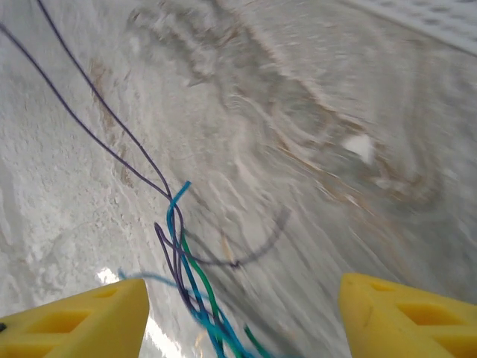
Euclidean distance, fingertips → the white perforated plastic basket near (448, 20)?
~23.6 cm
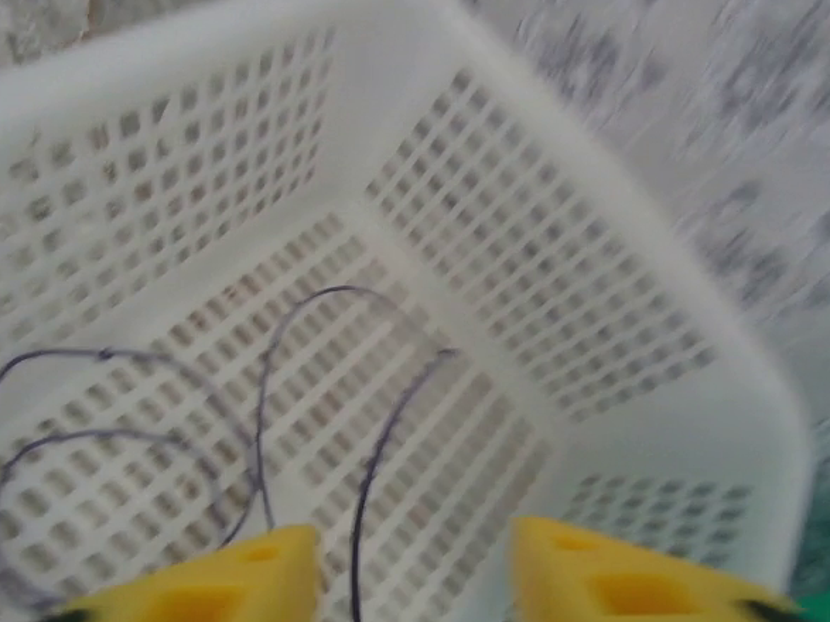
Euclidean distance, fingertips → the white basket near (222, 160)?
~15.7 cm
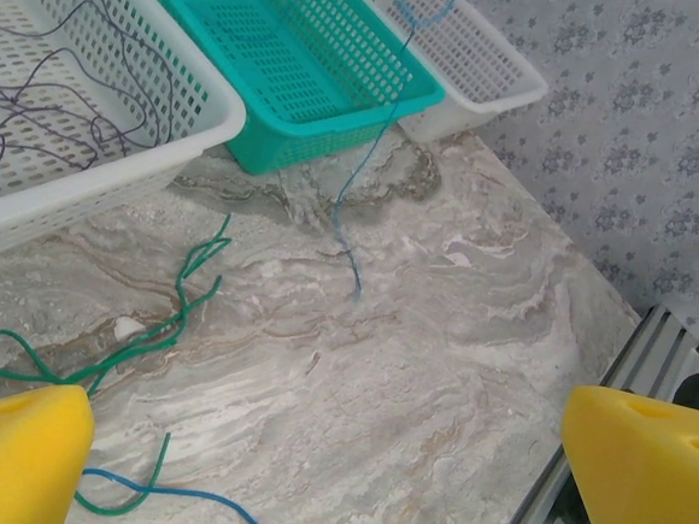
Euclidean distance, fingertips → the white basket near (46, 193)?
~23.7 cm
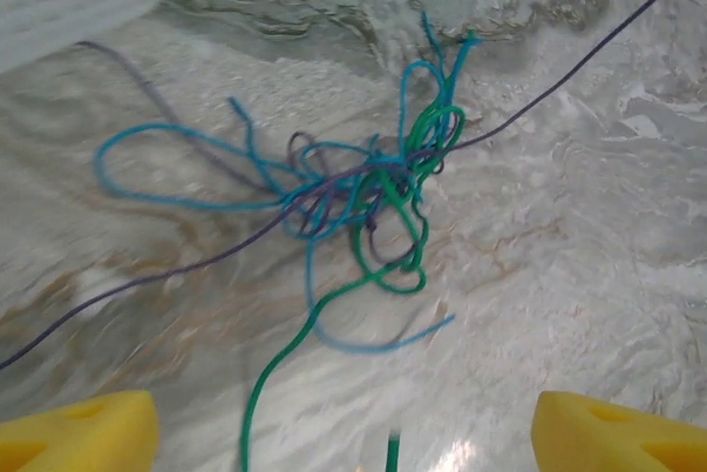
Euclidean distance, fingertips → the white basket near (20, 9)?
~17.0 cm
